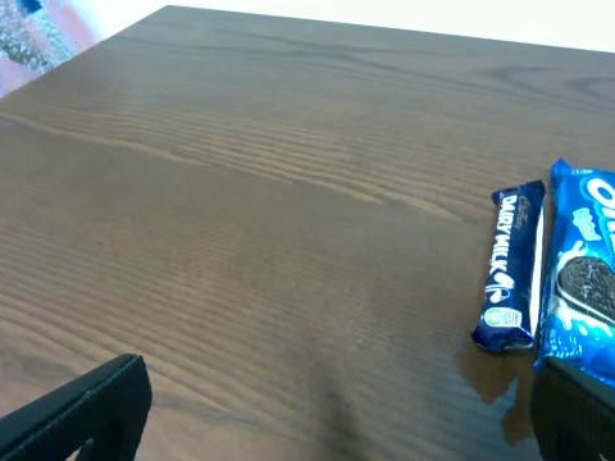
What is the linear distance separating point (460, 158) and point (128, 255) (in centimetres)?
27.8

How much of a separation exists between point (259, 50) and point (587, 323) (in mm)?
483

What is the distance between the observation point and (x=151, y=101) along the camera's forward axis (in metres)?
0.462

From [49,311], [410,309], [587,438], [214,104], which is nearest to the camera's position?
[587,438]

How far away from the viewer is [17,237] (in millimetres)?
329

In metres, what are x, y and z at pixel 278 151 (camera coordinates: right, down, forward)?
(-0.025, -0.072, 0.382)

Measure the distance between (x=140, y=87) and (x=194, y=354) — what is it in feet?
1.167

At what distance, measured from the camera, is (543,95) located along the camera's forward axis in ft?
1.376

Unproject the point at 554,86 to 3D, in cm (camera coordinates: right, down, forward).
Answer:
(26.7, -15.6, 43.0)

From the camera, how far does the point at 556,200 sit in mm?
279

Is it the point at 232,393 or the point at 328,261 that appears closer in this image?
the point at 232,393

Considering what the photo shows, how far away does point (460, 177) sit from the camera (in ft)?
1.109

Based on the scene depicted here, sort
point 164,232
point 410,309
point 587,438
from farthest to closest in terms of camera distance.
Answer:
point 164,232 > point 410,309 > point 587,438

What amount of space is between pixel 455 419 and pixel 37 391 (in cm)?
22.9

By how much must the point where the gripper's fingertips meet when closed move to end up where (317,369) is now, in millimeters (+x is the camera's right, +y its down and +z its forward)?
(0, 45, 140)

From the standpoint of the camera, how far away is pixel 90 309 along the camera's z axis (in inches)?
10.90

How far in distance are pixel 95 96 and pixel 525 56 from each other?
50.2cm

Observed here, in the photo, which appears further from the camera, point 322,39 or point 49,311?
point 322,39

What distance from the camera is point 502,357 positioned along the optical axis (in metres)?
0.229

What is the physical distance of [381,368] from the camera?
0.761 ft

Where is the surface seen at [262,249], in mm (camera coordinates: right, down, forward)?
(-32, 13, 301)

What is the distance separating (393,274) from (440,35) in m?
0.410

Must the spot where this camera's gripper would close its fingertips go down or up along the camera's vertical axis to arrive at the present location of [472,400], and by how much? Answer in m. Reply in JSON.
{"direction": "down", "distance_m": 0.057}

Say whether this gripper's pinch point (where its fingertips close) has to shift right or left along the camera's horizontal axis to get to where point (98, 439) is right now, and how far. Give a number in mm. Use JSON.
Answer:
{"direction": "left", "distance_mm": 47}

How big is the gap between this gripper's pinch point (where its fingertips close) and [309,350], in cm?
15.3

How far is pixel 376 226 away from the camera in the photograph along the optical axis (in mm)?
308

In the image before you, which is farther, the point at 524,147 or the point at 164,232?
the point at 524,147
